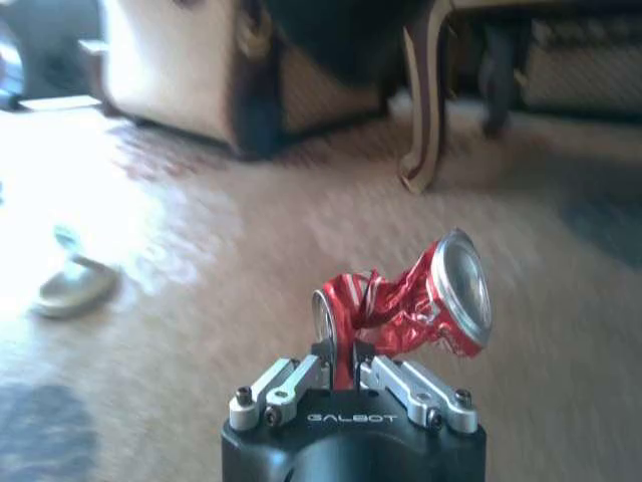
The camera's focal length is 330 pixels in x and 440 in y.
How far is point (560, 259) away from point (158, 329) (m)?

The segment joining point (560, 259) and point (158, 329) has a length of 0.637 m.

What is the distance between point (142, 44) and point (384, 148), measured point to point (m)?

The distance separating point (142, 44) and point (384, 148) is roughly 0.898 m.

Is it the case that point (596, 323) is closer to the camera than point (605, 378)?

No

Tell me if point (142, 44) is beyond 0.74 m from the camera.

Yes

Estimate the distance between the camera and point (138, 337). Report lengths in m.

Point (138, 337) appears at a camera distance of 0.401 m.

Report the depth value at point (158, 329). Report lengths in m.

The scene depth at point (158, 329) is 0.412 m.

